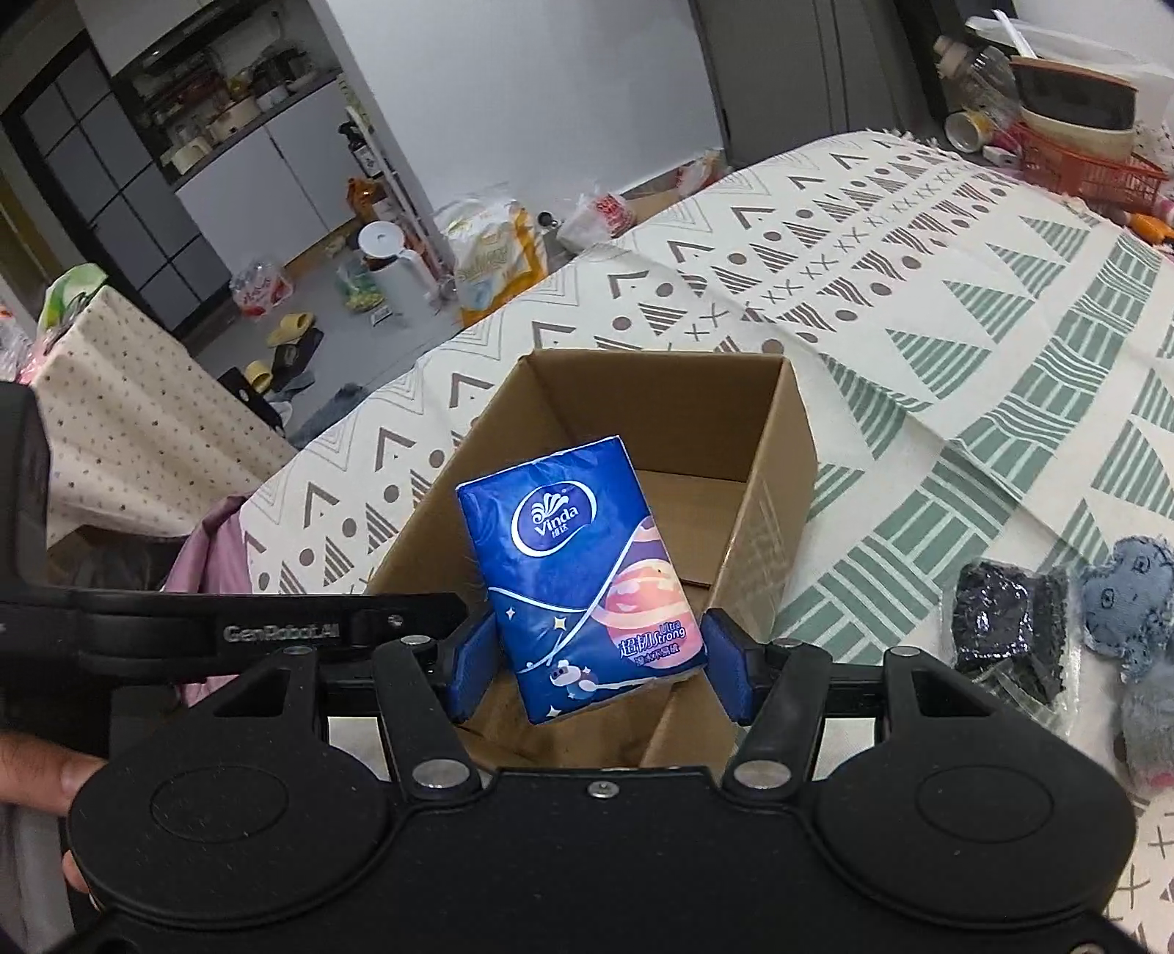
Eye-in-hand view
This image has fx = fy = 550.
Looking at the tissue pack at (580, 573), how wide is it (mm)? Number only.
45

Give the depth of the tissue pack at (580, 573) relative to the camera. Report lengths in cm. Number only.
13.0

